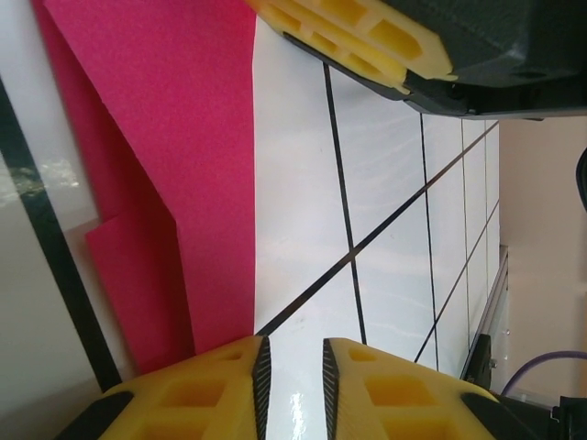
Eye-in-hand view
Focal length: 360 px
i need the depth for the spot at pixel [152, 398]
Answer: 0.061 metres
How distant is the spot at pixel [579, 294] from the paper at [156, 137]?
Answer: 0.656 metres
Could you estimate how far the paper at [156, 137] is from the camera?
Answer: 0.074 metres
Estimate, in the real 3D scene, the distance from the spot at pixel [152, 398] to the spot at pixel [390, 326].
Answer: 0.149 metres
quick check: the spot at pixel [474, 184] or the spot at pixel [447, 256] closer to cam?
Answer: the spot at pixel [447, 256]
depth of the spot at pixel [390, 326]
Answer: 0.188 metres
depth of the spot at pixel [555, 131]
Answer: 0.480 metres
Is the gap between the camera and the spot at pixel [579, 294] smaller than 0.3 metres?
Answer: no
